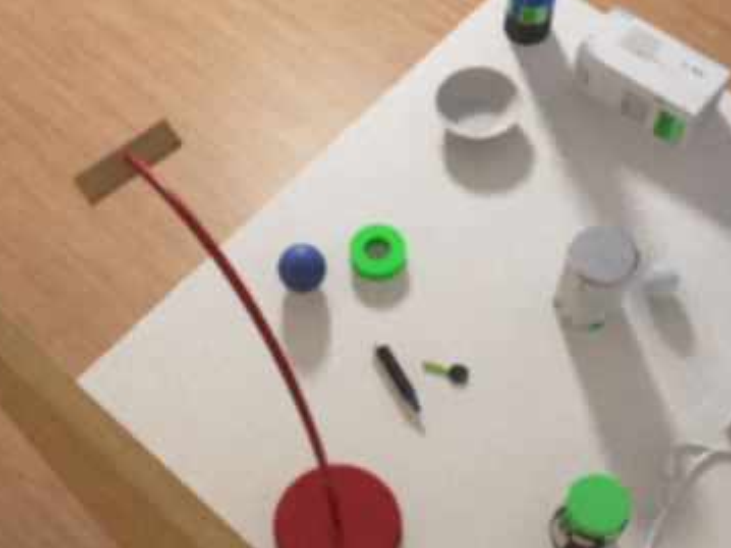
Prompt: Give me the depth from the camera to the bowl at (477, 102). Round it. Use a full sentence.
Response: In this image, the depth of the bowl at (477, 102) is roughly 1.4 m.

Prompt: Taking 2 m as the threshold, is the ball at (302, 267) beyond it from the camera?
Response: No

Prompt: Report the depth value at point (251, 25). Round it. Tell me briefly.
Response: The distance between the lens and point (251, 25) is 2.5 m.

